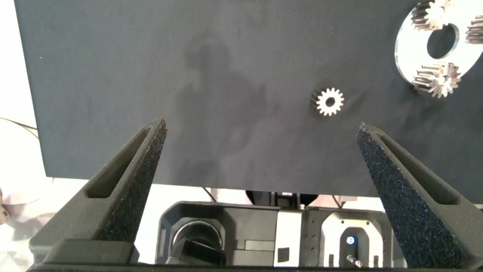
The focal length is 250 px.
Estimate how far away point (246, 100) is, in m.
0.375
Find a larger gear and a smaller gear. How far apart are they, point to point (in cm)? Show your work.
Larger gear: pixel (430, 18), depth: about 32.3 cm
Smaller gear: pixel (327, 99), depth: about 37.2 cm
Difference across the image: about 15.7 cm
Depth difference = 37.2 - 32.3 = 4.9 cm
Total distance = sqrt(difference across the image^2 + depth difference^2) = sqrt(15.7^2 + 4.9^2) = 16.4 cm
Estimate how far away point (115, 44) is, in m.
0.330
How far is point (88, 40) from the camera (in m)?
0.325
